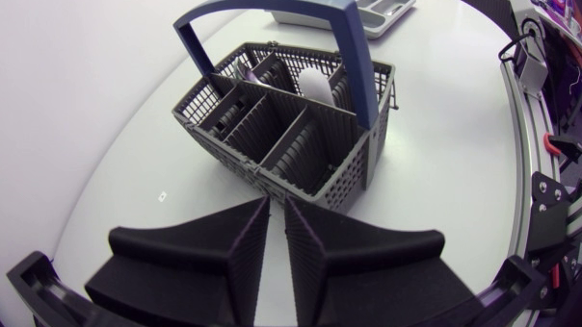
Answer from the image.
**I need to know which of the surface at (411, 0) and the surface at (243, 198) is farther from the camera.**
The surface at (411, 0)

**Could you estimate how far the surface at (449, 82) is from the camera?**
282 mm

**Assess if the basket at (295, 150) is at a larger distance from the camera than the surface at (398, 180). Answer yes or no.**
No

